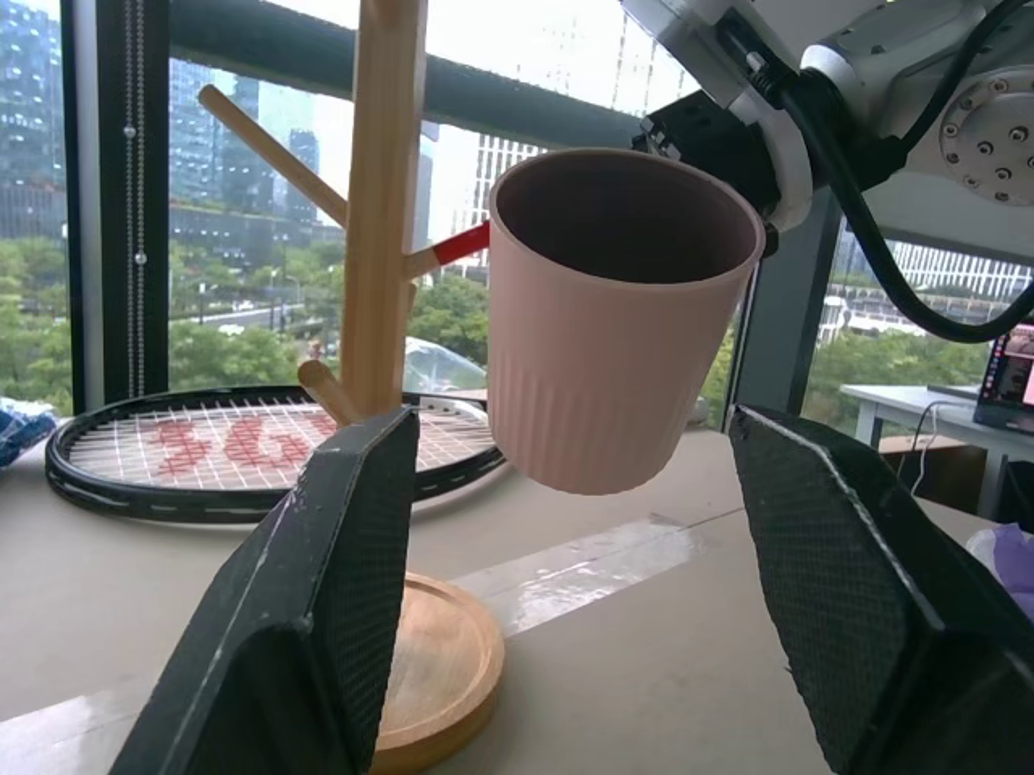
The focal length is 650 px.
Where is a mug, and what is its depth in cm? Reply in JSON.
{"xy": [619, 330], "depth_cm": 15.9}
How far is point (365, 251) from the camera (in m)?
0.235
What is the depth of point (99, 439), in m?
0.432
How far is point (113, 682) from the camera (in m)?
0.234
